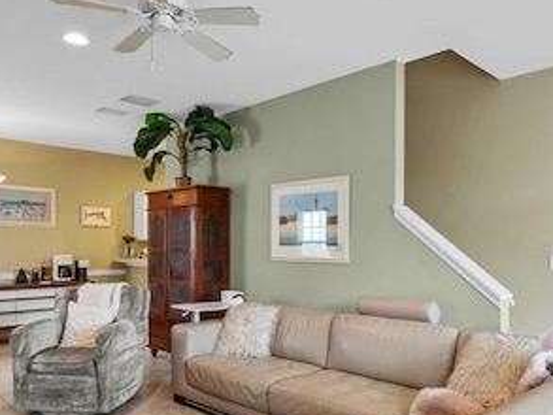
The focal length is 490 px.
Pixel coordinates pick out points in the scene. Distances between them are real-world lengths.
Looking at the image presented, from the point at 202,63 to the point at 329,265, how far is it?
1.94 meters

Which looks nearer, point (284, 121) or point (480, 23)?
point (480, 23)

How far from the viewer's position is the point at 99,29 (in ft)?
10.9

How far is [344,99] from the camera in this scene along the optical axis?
4.17m

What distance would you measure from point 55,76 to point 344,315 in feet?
10.2

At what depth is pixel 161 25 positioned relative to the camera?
263 cm

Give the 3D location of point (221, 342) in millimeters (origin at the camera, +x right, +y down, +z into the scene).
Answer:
(-416, 1050, 3711)

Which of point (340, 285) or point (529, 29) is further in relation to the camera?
point (340, 285)

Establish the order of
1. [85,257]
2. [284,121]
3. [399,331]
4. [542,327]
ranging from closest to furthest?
[399,331] → [542,327] → [284,121] → [85,257]

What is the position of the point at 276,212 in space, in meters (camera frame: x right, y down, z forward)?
(0.01, 0.06, 4.64)

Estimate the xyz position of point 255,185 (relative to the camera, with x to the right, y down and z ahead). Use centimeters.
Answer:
(-20, -20, 491)

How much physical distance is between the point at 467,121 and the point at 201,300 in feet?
9.93

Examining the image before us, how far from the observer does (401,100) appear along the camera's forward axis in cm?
387

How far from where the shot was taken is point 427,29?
10.7ft

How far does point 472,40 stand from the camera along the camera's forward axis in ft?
11.2

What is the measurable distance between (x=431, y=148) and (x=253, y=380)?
9.66 feet

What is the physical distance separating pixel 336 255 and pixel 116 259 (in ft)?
15.4

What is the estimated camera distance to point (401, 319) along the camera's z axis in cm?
324

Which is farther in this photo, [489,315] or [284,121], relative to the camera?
[284,121]

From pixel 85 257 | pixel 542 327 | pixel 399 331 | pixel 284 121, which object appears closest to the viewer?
pixel 399 331

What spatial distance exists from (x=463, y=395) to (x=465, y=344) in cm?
45

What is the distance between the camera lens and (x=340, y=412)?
2.58 m

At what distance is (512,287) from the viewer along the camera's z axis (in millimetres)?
4039
